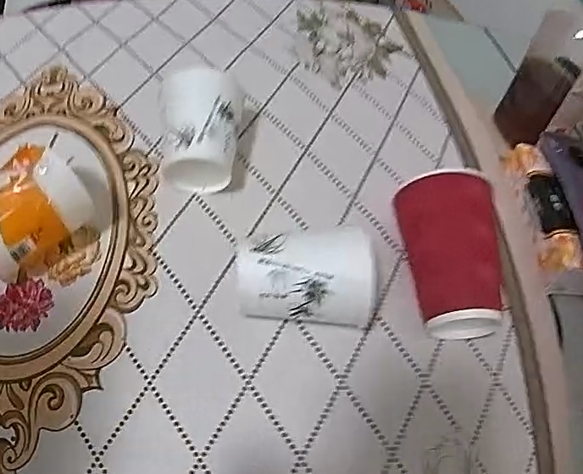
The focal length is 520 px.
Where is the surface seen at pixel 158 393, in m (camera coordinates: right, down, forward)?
(-0.087, 0.103, 0.326)

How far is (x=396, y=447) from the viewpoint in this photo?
339 millimetres

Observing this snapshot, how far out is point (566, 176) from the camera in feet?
1.437

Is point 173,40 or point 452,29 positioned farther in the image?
point 452,29

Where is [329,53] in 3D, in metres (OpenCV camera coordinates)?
(0.052, -0.206, 0.565)

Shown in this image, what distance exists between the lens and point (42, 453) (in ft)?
0.941

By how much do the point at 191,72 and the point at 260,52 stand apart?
159 millimetres

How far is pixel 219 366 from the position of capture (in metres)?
0.345

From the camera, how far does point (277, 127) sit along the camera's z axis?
1.577ft

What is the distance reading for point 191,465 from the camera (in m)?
0.305

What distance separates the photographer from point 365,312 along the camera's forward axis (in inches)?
13.31

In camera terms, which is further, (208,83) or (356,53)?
(356,53)

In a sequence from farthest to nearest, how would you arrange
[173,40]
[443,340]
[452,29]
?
[452,29] > [173,40] > [443,340]

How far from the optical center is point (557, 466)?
0.356 m

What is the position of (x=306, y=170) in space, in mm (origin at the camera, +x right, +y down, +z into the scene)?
(14, -59, 458)

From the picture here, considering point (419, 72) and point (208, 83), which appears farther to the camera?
point (419, 72)

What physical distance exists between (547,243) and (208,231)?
0.298 m

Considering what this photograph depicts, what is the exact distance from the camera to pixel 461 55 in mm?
634

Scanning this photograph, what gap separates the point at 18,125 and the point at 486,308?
42.5 cm

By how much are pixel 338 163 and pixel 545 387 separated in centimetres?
26.1

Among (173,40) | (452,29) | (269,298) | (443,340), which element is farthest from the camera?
(452,29)

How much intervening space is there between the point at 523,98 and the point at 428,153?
13.6 cm

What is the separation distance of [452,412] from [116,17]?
0.528 meters
